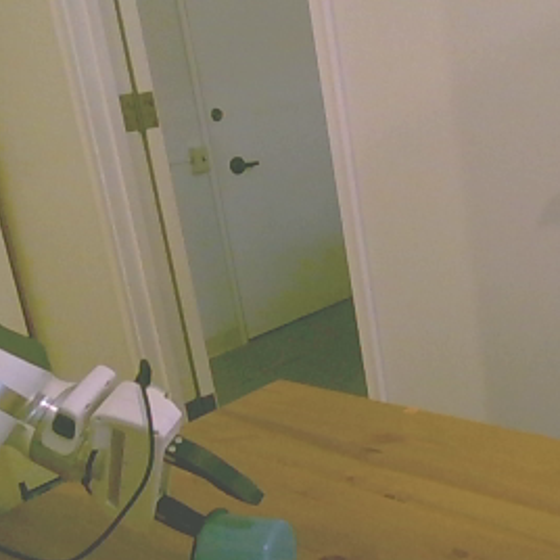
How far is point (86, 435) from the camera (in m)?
0.781
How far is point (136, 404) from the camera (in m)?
0.765
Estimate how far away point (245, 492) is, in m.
0.791
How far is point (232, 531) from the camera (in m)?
0.854
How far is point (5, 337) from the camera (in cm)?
74.0
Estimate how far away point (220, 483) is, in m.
0.785
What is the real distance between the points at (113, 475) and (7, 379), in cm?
16.0
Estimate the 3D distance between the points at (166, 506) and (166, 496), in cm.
1.2
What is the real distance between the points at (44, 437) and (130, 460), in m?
0.083
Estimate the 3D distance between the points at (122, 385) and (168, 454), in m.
0.079
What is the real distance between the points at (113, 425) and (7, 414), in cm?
9.2
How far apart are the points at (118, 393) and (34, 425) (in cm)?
10.0
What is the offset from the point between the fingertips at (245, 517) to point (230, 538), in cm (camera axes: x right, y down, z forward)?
-1.9, 2.8, 2.3
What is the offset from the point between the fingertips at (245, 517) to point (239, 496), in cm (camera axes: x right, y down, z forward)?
0.2, -3.1, -4.0
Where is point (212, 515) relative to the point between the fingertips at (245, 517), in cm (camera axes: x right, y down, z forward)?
-4.2, 0.7, 3.5
